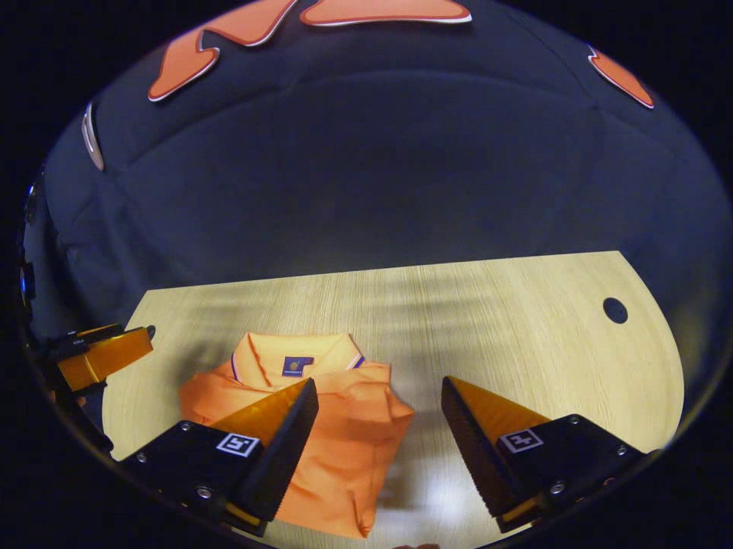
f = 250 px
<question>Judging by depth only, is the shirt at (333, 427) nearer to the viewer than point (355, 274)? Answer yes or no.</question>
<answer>yes</answer>
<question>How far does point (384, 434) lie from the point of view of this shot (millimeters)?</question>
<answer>182 millimeters</answer>
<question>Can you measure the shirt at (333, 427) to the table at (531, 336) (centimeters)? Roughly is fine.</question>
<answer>25 centimeters</answer>
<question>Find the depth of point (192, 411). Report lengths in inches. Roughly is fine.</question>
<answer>8 inches</answer>
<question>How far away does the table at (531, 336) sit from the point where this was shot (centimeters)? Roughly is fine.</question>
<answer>23 centimeters</answer>
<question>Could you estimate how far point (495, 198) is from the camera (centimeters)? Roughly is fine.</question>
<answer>26 centimeters</answer>
